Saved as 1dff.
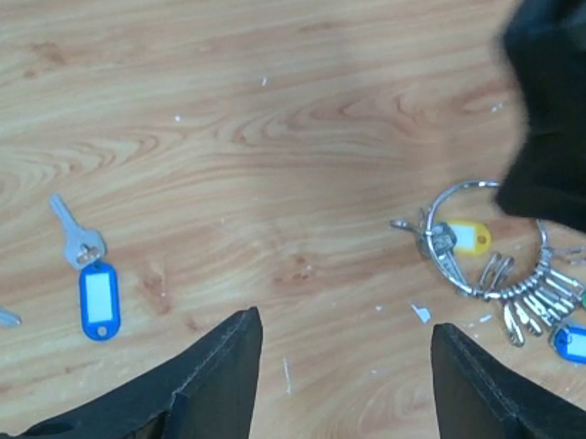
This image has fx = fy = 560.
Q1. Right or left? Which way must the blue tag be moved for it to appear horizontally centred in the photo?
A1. right

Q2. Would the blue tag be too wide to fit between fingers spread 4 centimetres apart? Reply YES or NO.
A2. NO

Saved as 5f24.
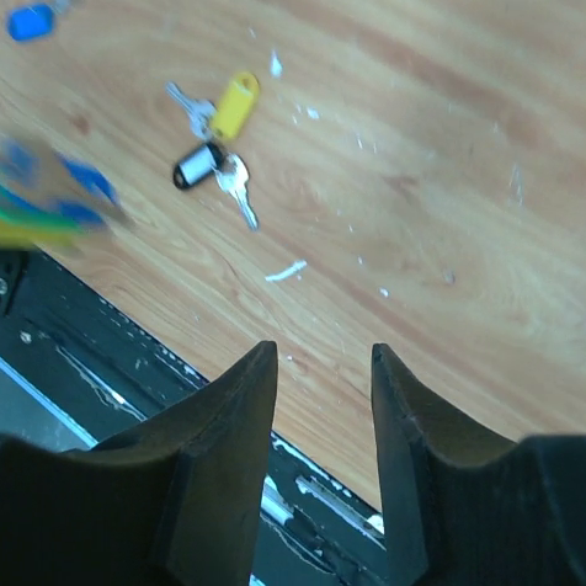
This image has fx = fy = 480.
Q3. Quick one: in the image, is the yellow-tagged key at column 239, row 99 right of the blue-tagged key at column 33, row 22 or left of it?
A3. right

